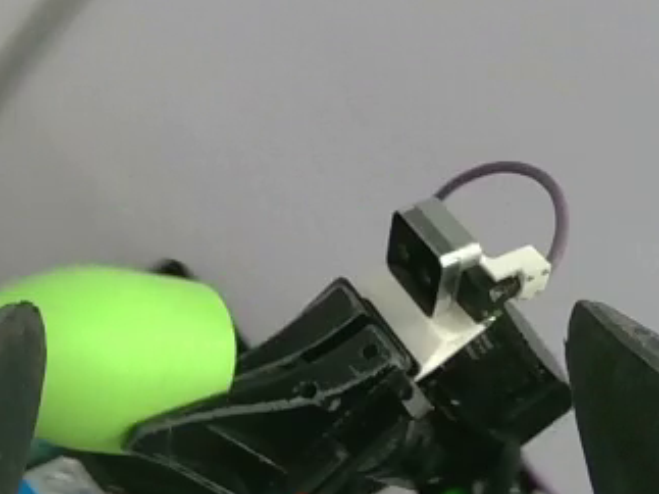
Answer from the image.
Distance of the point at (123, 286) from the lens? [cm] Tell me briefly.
Roughly 36.6 centimetres.
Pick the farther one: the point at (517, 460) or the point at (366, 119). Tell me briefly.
Probably the point at (366, 119).
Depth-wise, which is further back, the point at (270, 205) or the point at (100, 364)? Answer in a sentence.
The point at (270, 205) is farther.
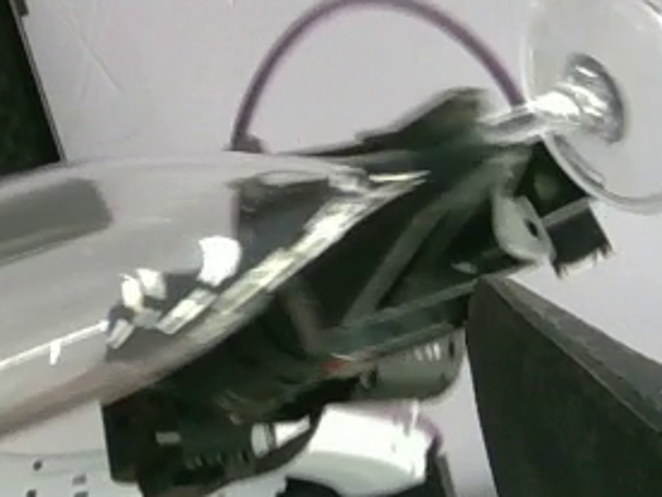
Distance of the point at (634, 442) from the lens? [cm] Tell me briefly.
Roughly 10.1 centimetres.
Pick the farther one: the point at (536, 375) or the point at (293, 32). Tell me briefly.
Probably the point at (293, 32).
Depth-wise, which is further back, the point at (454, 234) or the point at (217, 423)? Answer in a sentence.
The point at (217, 423) is farther.
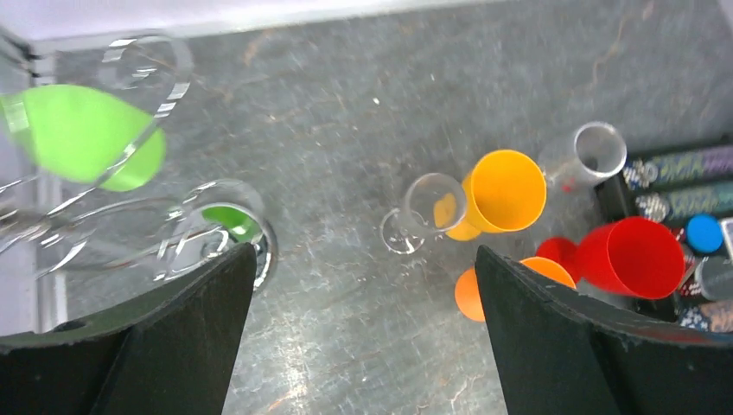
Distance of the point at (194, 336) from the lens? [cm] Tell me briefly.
Roughly 9.6 centimetres.
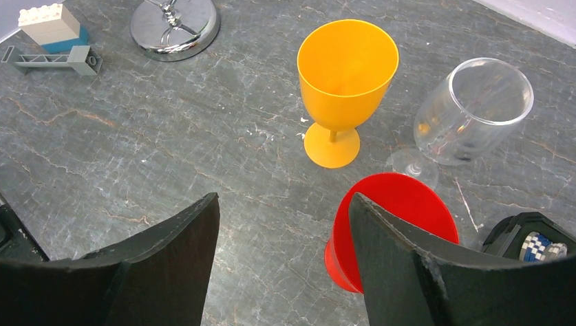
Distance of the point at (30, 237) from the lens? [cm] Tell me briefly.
Roughly 37.3 centimetres.
